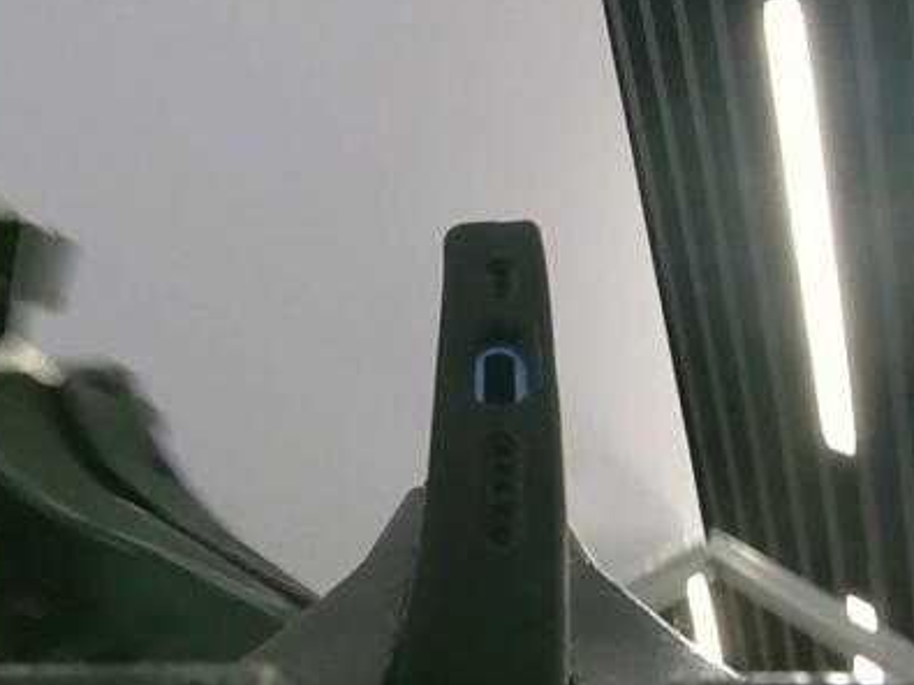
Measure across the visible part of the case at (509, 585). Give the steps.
True size ≈ 1.4 cm
Edge pixels: (413, 585), (568, 585)
Size in the image = 568 - 413 = 155 px
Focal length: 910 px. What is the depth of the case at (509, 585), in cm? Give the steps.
Depth = focal length × true size / size in the image = 910 × 1.4 / 155 = 8.2 cm
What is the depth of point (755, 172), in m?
2.411
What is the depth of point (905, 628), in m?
2.574
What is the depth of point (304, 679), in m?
0.075
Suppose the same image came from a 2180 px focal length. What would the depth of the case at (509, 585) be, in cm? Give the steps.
Depth = focal length × true size / size in the image = 2180 × 1.4 / 155 = 19.7 cm
